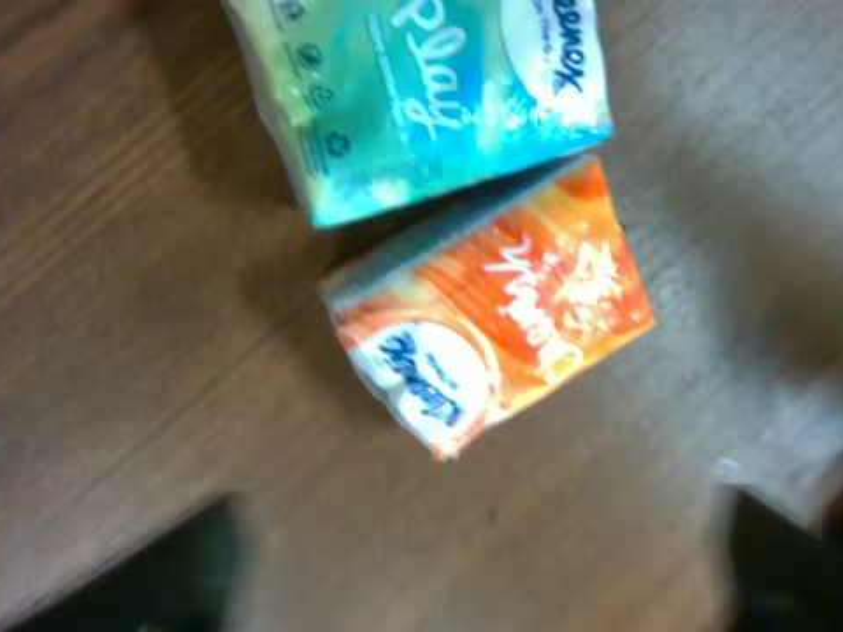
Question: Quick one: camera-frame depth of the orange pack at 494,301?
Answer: 13.6 cm.

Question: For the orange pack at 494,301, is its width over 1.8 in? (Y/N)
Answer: Y.

